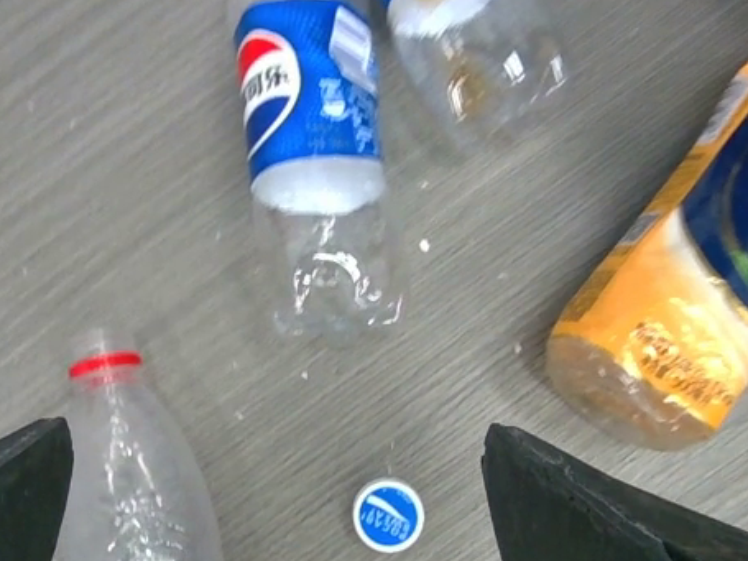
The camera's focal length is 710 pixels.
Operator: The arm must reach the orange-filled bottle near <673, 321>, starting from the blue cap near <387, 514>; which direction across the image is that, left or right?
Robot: right
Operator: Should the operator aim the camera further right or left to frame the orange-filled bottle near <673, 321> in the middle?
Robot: right
